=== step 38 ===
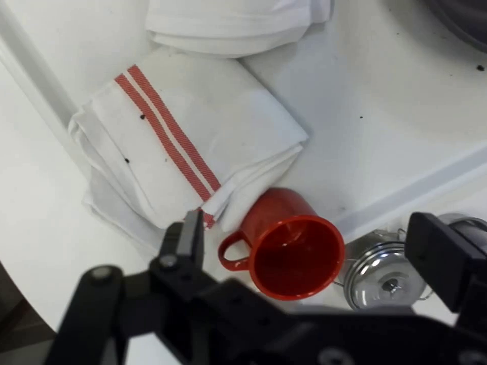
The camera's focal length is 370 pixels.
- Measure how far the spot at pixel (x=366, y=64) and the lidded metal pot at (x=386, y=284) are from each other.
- About 9.6 inches
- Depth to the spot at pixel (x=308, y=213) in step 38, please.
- About 13.6 inches
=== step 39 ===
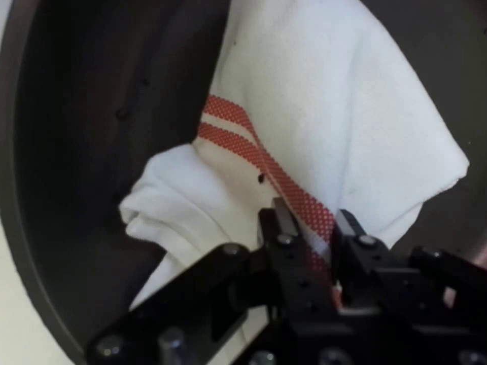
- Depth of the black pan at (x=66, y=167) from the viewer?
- About 6.4 inches
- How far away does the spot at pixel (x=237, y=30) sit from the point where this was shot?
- About 6.1 inches
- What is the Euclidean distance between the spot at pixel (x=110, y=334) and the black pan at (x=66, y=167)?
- About 3.9 inches
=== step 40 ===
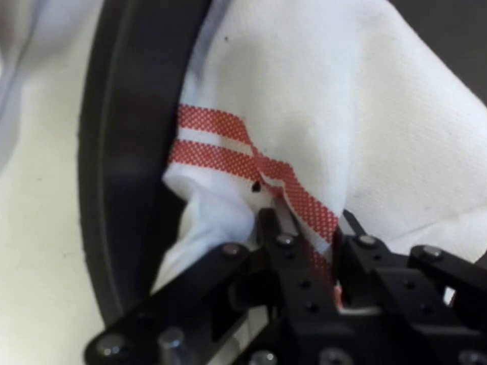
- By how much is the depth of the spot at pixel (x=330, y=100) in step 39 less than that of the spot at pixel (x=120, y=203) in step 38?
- 8.6 inches
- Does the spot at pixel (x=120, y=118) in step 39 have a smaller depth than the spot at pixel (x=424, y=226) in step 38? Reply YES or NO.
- NO
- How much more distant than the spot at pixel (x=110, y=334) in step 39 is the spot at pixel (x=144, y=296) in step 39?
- About 3.9 inches
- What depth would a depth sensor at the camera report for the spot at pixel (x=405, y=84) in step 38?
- About 15.3 inches
